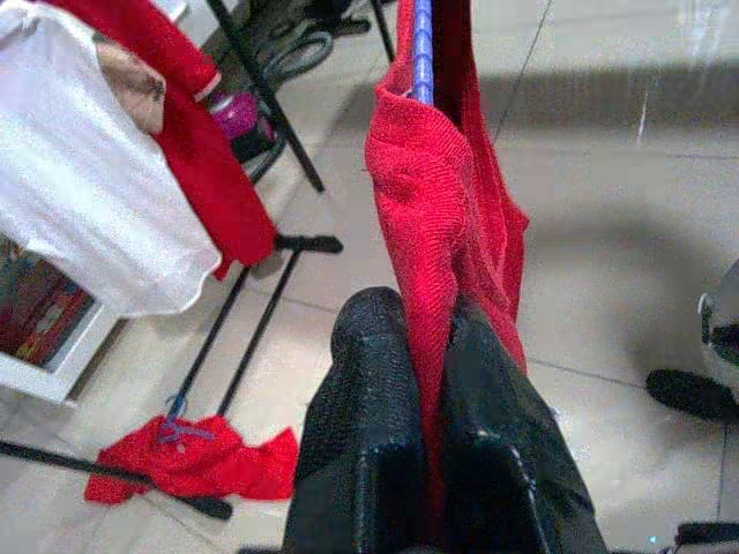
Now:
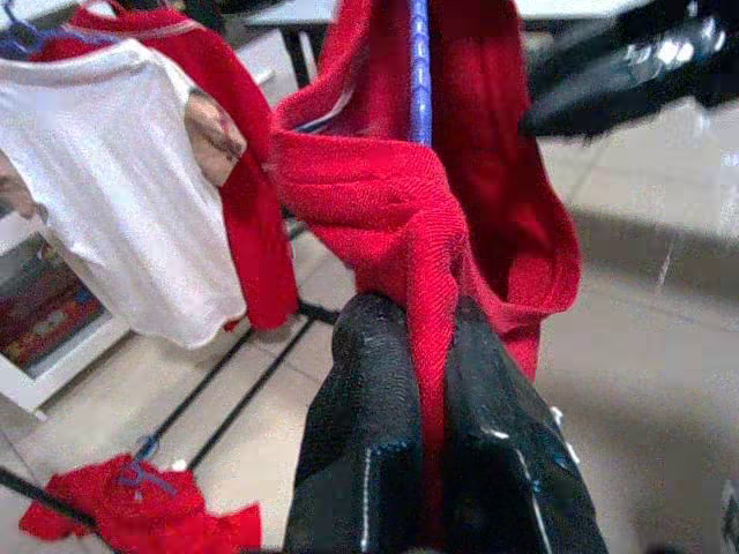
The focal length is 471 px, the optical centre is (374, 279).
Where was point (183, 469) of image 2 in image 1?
[214, 415]
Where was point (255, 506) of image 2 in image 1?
[289, 430]
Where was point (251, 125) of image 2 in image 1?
[170, 63]
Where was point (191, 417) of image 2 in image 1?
[208, 369]
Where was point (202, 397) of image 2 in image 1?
[214, 349]
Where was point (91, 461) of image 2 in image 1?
[130, 430]
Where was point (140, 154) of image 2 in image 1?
[65, 122]
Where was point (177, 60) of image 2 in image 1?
[67, 8]
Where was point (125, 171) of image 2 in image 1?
[57, 144]
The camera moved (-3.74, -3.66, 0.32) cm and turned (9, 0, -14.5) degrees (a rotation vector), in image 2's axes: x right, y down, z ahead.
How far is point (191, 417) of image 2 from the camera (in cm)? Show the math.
Match in image 1: (208, 369)
Lens distortion: small
With the camera's turn undone = (208, 369) rotated by (-9, 0, 14.5) degrees = (175, 401)
Shift in x = 175 − 191 = -16 px
Pixels from centre = 175 − 374 = -199 px
Depth = (focal length × move right − pixels from centre × move ahead) / shift = (471 × (-3.74) − (-199) × 0.32) / (-16) = (-1761.54 − (-63.68)) / (-16) = -1697.86 / (-16) = 106.1 cm
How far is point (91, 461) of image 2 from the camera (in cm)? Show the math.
Match in image 1: (130, 430)
Lens distortion: small
With the camera's turn undone = (130, 430) rotated by (-9, 0, 14.5) degrees = (75, 444)
Shift in y = 444 − 461 = -17 px
Pixels from centre = 444 − 279 = 165 px
Depth = (focal length × move down − pixels from centre × move ahead) / shift = (471 × (-3.66) − 165 × 0.32) / (-17) = (-1723.86 − 52.8) / (-17) = -1776.66 / (-17) = 104.5 cm
